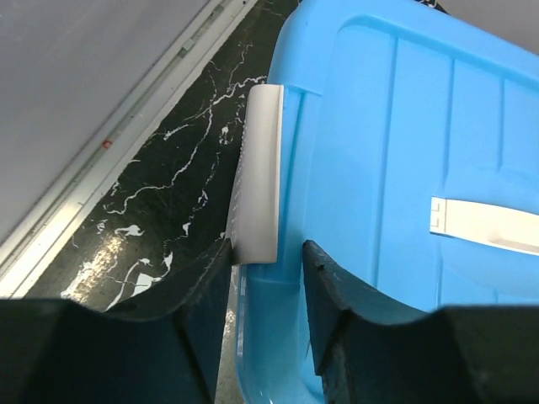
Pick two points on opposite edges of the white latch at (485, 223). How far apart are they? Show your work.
Real size: about 2.6 cm
Opposite edges: (481, 244), (490, 204)
Size in the image = sqrt((490 - 481)^2 + (244 - 204)^2) = 41 px
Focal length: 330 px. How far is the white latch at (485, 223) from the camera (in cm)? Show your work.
Distance = focal length * real size / size in the image = 330 * 2.6 / 41 = 20.9 cm
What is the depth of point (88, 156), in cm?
33.2
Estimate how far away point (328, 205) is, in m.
0.175
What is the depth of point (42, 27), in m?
0.168
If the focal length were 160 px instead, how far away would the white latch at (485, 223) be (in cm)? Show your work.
Distance = focal length * real size / size in the image = 160 * 2.6 / 41 = 10.1 cm
